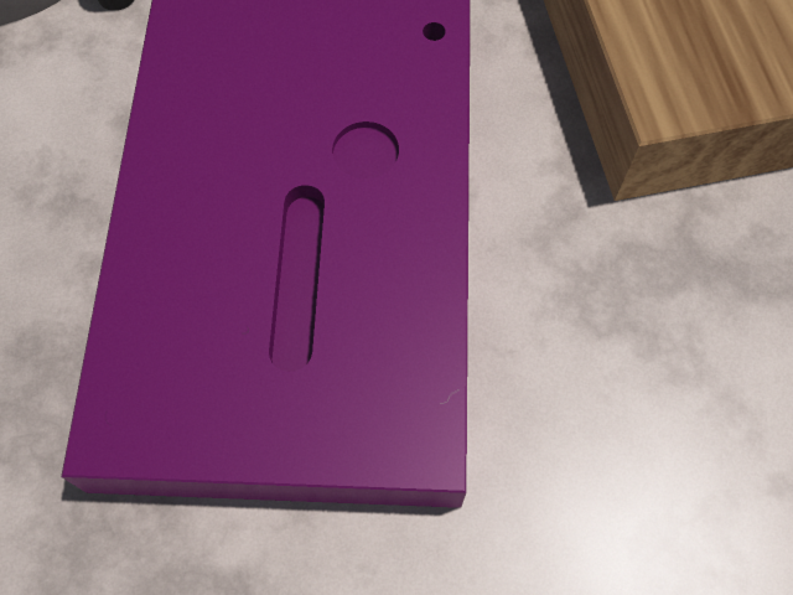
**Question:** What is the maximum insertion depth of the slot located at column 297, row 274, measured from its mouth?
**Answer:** 0.007 m.

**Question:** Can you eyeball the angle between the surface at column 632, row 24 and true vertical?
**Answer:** 90°.

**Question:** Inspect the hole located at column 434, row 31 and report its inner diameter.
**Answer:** 0.007 m.

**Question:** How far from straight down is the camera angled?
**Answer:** 24°.

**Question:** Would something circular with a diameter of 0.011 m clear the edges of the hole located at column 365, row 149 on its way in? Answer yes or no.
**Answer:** Yes.

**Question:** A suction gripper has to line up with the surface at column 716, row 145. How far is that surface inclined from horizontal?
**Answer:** 90°.

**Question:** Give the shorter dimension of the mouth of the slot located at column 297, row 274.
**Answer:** 0.012 m.

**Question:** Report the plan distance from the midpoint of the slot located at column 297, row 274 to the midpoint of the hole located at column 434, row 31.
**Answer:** 0.092 m.

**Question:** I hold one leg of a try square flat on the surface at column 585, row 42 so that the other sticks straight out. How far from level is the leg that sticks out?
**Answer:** 0°.

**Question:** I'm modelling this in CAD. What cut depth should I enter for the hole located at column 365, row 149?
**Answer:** 0.003 m.

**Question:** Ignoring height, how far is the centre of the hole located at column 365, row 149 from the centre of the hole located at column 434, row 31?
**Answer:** 0.048 m.

